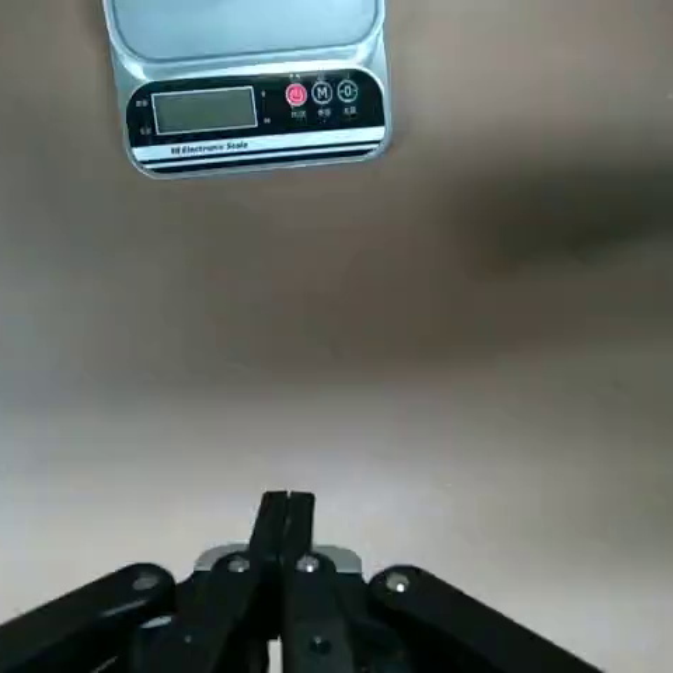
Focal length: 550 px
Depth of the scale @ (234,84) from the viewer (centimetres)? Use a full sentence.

The camera sees the scale @ (234,84) at a depth of 29.3 centimetres.

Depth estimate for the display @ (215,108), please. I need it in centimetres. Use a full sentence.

The display @ (215,108) has a depth from the camera of 29.3 centimetres.

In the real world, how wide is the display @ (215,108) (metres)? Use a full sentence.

Measured across, the display @ (215,108) comes to 0.021 metres.

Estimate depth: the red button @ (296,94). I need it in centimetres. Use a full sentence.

The camera is separated from the red button @ (296,94) by 29.7 centimetres.

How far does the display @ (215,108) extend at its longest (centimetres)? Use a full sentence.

Along its longest axis, the display @ (215,108) measures 5.3 centimetres.

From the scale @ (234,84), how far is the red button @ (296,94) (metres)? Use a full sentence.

A string stretched from the scale @ (234,84) to the red button @ (296,94) would measure 0.034 metres.

